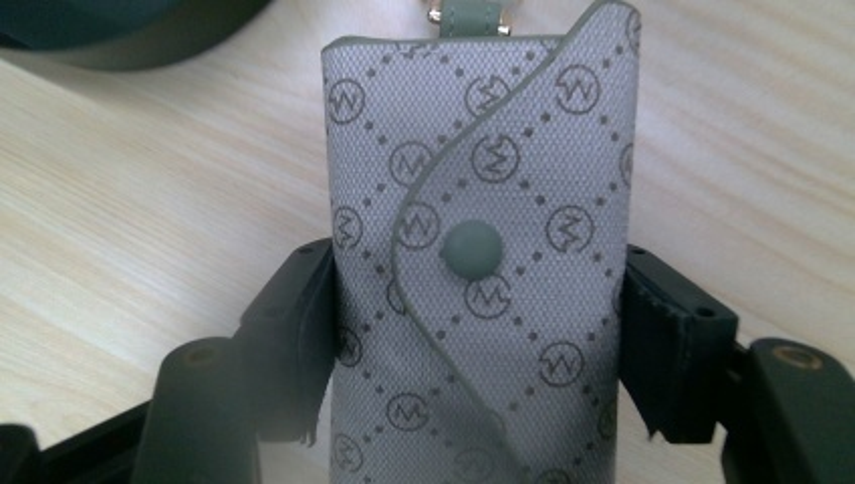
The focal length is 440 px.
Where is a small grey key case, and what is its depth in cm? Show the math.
Position in the image: (484, 251)
Edges: (335, 243), (626, 243)
Span in pixels = 626 - 335 = 291 px
Actual span ~ 5.3 cm
Distance from the camera = focal length * actual span / span in pixels = 440 * 5.3 / 291 = 8.0 cm
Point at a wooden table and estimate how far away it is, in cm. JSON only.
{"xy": [152, 251], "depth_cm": 15.0}
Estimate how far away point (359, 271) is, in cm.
8.2
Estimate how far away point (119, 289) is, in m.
0.154
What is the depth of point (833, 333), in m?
0.134
